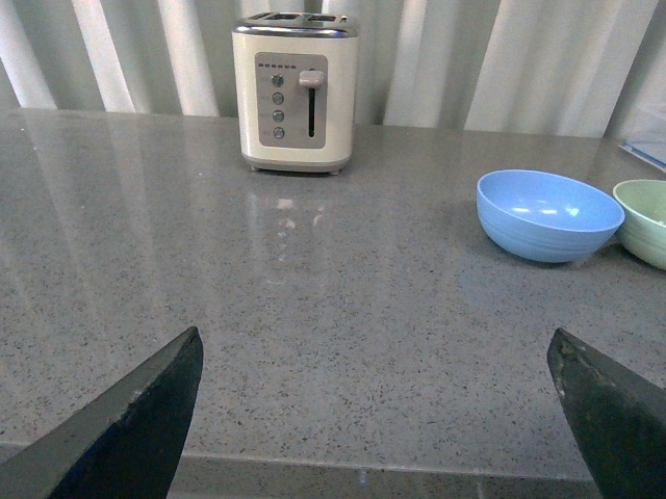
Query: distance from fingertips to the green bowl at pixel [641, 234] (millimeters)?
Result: Around 402 millimeters, I'd say.
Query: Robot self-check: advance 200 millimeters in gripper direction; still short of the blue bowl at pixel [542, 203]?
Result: Yes.
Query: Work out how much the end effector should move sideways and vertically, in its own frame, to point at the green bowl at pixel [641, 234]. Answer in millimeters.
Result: It's 282 millimeters right and 106 millimeters down.
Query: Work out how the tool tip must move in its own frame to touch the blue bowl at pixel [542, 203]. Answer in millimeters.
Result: You'd move 224 millimeters right, 109 millimeters down and 347 millimeters forward.
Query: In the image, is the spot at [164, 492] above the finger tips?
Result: No.
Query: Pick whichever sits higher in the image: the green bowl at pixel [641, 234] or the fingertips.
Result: In the image, the green bowl at pixel [641, 234] appears higher than the fingertips.
